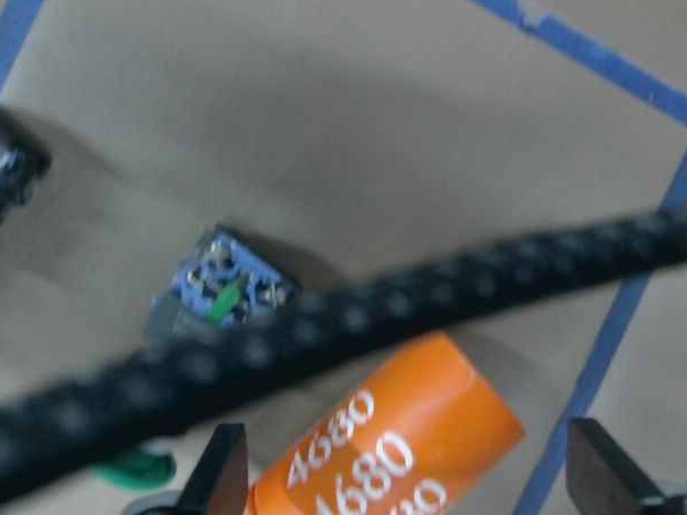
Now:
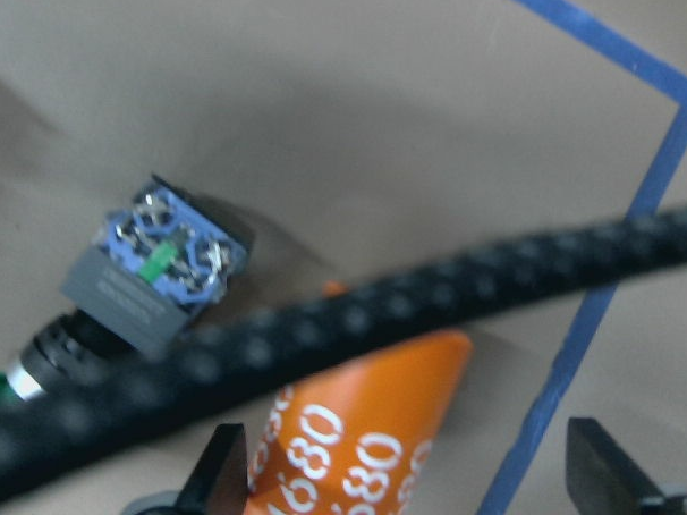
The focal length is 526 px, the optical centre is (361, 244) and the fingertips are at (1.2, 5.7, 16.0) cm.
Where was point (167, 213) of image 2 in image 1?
[229, 260]
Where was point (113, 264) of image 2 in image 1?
[185, 308]
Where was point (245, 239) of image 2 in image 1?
[297, 277]
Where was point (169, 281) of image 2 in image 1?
[234, 321]
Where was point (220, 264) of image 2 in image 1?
[276, 303]
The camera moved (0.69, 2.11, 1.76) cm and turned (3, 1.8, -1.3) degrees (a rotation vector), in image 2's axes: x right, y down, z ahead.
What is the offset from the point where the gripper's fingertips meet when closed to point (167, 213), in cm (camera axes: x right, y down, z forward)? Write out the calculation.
Match in image 1: (229, 260)
Lens distortion: small
With the camera's turn undone = (229, 260) rotated by (-3, -1.8, 1.3) degrees = (210, 285)
Disparity in y = 285 - 213 = 72 px
Pixels from centre = 285 - 244 = 41 px
Depth = (focal length * move down - pixels from centre * move ahead) / disparity = (526 * 2.11 - 41 * 1.76) / 72 = (1109.86 - 72.16) / 72 = 1037.7 / 72 = 14.4 cm
Right of the camera = (x - centre x) * depth / focal length = (167 - 361) * 14.4 / 526 = -5.3 cm
Down from the camera = (y - centre y) * depth / focal length = (213 - 244) * 14.4 / 526 = -0.8 cm
Offset = (right, down, depth) - fingertips = (-5.3, -0.8, 14.4) - (1.2, 5.7, 16.0) = (-6.5, -6.5, -1.6) cm
If I closed now, would that point be between the fingertips? no
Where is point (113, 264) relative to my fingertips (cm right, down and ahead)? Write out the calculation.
Match in image 1: (185, 308)
Lens distortion: small
With the camera's turn undone = (185, 308) rotated by (-3, -1.8, 1.3) degrees = (163, 333)
Disparity in y = 333 - 264 = 69 px
Pixels from centre = 333 - 244 = 89 px
Depth = (focal length * move down - pixels from centre * move ahead) / disparity = (526 * 2.11 - 89 * 1.76) / 69 = (1109.86 - 156.64) / 69 = 953.22 / 69 = 13.8 cm
Right of the camera = (x - centre x) * depth / focal length = (113 - 361) * 13.8 / 526 = -6.5 cm
Down from the camera = (y - centre y) * depth / focal length = (264 - 244) * 13.8 / 526 = 0.5 cm
Offset = (right, down, depth) - fingertips = (-6.5, 0.5, 13.8) - (1.2, 5.7, 16.0) = (-7.7, -5.2, -2.2) cm
If I closed now, would that point be between the fingertips? no
